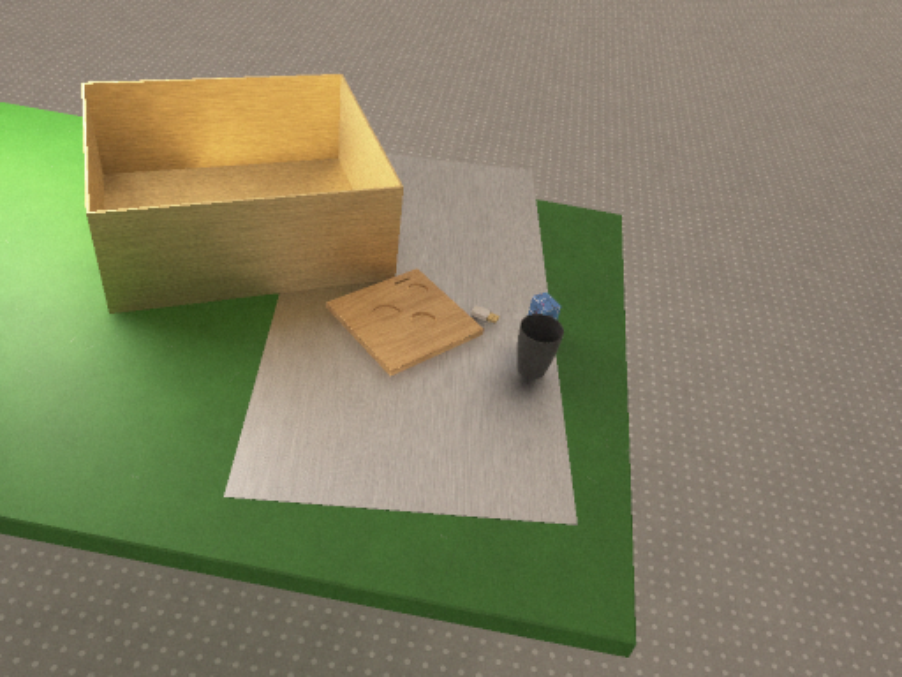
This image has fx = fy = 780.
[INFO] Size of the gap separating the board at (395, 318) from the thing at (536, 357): 58 mm
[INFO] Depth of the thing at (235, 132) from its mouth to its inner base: 136 mm
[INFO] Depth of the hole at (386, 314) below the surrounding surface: 4 mm
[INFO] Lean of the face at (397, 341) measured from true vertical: 90°
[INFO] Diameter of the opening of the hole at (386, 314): 36 mm
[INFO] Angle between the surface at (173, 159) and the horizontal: 89°
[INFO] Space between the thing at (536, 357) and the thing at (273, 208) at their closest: 199 mm
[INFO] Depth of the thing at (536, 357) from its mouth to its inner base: 62 mm
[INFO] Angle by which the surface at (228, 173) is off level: 2°
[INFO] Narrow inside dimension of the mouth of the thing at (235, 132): 301 mm
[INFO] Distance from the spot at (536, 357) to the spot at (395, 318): 186 mm
